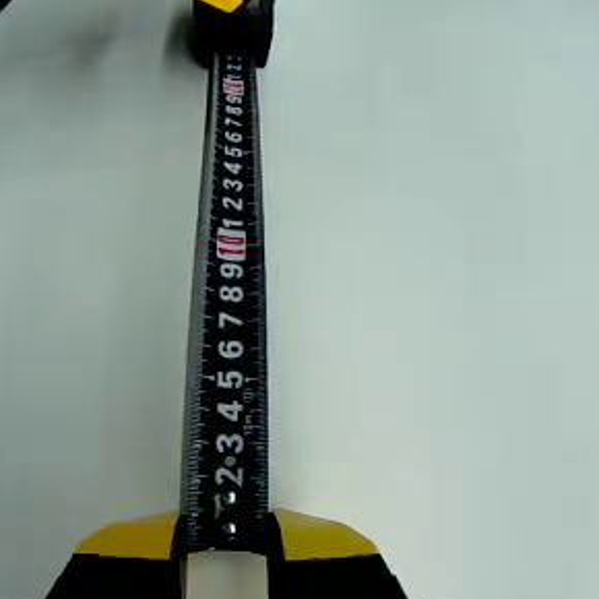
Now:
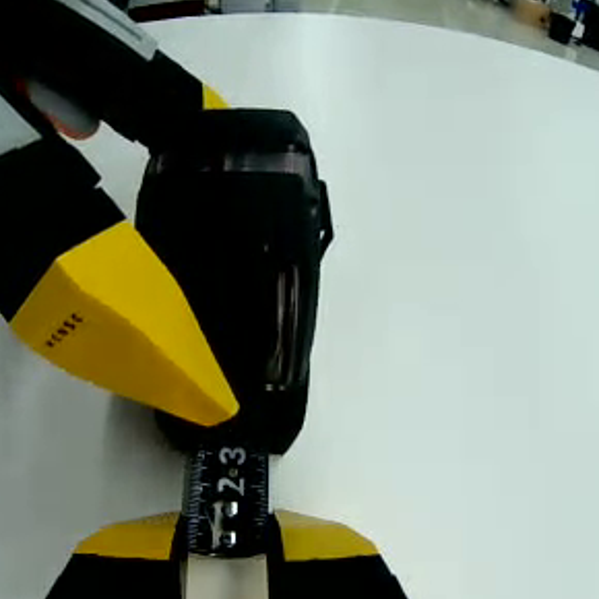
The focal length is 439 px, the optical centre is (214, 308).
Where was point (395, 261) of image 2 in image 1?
[330, 10]
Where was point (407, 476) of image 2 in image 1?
[341, 79]
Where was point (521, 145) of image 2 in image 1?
out of view
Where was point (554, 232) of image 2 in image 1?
[450, 13]
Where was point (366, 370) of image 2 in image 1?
[312, 43]
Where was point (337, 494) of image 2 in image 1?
[299, 82]
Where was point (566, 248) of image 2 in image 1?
[459, 20]
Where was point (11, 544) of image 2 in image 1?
[97, 123]
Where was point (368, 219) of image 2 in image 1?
out of view
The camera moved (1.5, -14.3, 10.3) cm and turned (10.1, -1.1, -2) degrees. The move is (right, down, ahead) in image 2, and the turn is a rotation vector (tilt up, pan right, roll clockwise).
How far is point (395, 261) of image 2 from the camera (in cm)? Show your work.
Same point in image 1: (330, 10)
Lens distortion: too large to triangulate
Estimated depth ≈ 18.3 cm
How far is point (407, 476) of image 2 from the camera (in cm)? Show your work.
Same point in image 1: (341, 79)
Lens distortion: too large to triangulate
Estimated depth ≈ 12.9 cm
